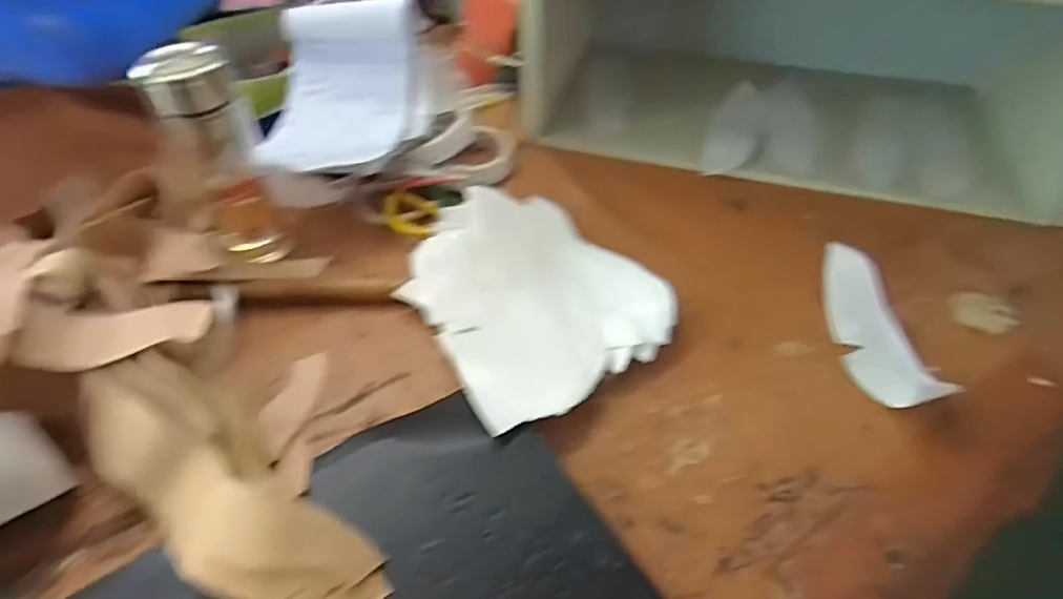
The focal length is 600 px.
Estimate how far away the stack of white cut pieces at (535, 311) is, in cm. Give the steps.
Opposite edges: (466, 188), (598, 384)
Physical size ≈ 21.7 cm
Apparent size = √((598 − 466)² + (384 − 188)²) = 236 px
Depth = focal length × physical size ÷ apparent size = 600 × 21.7 ÷ 236 = 55.2 cm
